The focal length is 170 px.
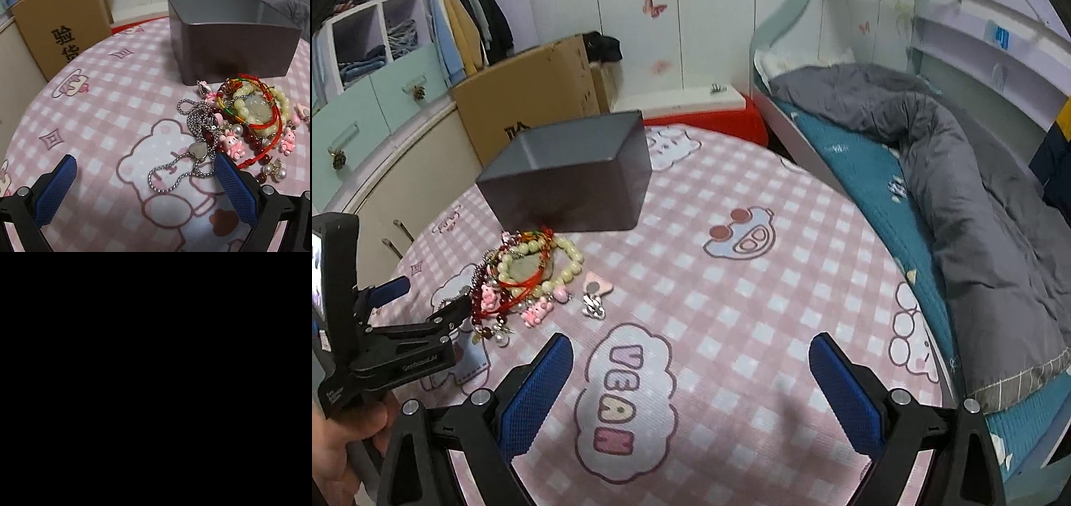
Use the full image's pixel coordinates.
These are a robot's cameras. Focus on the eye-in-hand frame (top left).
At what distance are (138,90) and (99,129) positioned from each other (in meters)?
0.056

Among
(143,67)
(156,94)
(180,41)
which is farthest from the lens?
(143,67)

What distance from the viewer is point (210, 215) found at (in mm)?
101

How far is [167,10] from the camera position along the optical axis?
1070 mm

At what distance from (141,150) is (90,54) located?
174 mm

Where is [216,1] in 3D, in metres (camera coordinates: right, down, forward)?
(0.083, -0.156, 0.167)

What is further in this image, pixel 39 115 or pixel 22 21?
pixel 22 21

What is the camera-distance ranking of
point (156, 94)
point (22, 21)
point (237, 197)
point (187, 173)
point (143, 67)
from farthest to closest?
point (22, 21) → point (143, 67) → point (156, 94) → point (187, 173) → point (237, 197)

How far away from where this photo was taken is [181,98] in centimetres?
16.1

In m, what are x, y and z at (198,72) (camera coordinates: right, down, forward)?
(0.043, -0.051, 0.155)

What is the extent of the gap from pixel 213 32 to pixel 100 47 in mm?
181

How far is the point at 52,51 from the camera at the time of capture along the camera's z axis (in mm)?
717

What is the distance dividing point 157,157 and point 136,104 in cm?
5.8

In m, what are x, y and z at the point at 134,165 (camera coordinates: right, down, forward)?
(-0.015, 0.030, 0.129)

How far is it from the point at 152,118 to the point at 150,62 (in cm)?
8.4

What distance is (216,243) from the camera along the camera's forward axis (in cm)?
8.9

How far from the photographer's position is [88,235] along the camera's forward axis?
0.098 m

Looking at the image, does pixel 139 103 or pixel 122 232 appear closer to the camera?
pixel 122 232

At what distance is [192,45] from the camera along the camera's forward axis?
5.13 inches

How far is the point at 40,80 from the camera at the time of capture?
792mm

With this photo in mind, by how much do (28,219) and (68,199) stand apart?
0.071 metres

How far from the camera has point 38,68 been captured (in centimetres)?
76.4

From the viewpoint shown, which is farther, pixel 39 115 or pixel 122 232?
pixel 39 115
